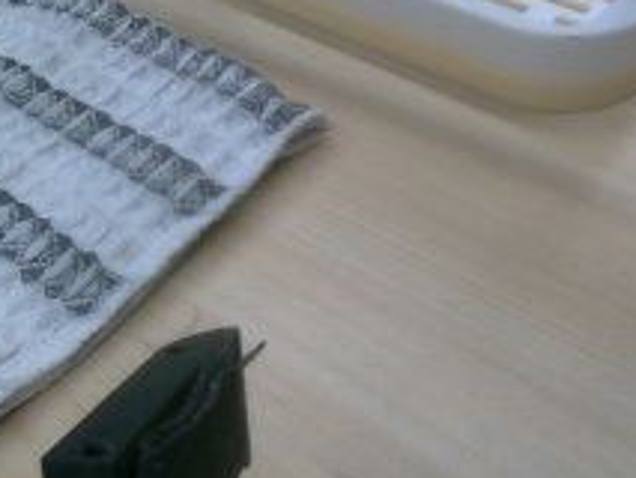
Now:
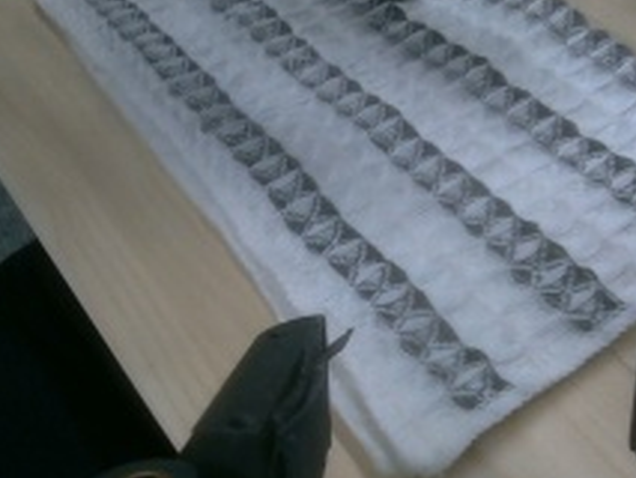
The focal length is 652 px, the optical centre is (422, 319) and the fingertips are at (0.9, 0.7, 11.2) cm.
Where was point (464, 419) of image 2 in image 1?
out of view
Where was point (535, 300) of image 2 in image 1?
[39, 295]
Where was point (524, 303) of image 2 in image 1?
[28, 300]
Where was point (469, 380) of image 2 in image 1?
out of view
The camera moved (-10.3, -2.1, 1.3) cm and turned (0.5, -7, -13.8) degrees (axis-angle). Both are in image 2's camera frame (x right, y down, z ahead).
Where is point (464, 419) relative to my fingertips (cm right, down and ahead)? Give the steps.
In image 1: out of view, so can't triangulate
Estimated depth ≈ 14.7 cm
Right of the camera = (x - centre x) * depth / focal length = (464 - 422) * 14.7 / 652 = 0.9 cm
Down from the camera = (y - centre y) * depth / focal length = (419 - 319) * 14.7 / 652 = 2.3 cm
Offset = (right, down, depth) - fingertips = (0.9, 2.3, 14.7) - (0.9, 0.7, 11.2) = (0.0, 1.6, 3.5) cm
Between the fingers? no
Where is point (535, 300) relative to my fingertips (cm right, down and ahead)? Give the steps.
In image 1: (39, 295)
Lens distortion: small
Corrected for the turn = (39, 295) rotated by (-0.5, 7, 13.8) degrees = (154, 226)
Shift in x = 154 - 535 = -381 px
Pixels from centre = 154 - 422 = -268 px
Depth = (focal length * move right - pixels from centre * move ahead) / shift = (652 * (-10.3) - (-268) * 1.3) / (-381) = (-6715.6 - (-348.4)) / (-381) = -6367.2 / (-381) = 16.7 cm
Right of the camera = (x - centre x) * depth / focal length = (535 - 422) * 16.7 / 652 = 2.9 cm
Down from the camera = (y - centre y) * depth / focal length = (300 - 319) * 16.7 / 652 = -0.5 cm
Offset = (right, down, depth) - fingertips = (2.9, -0.5, 16.7) - (0.9, 0.7, 11.2) = (2.0, -1.2, 5.5) cm
Between the fingers? no
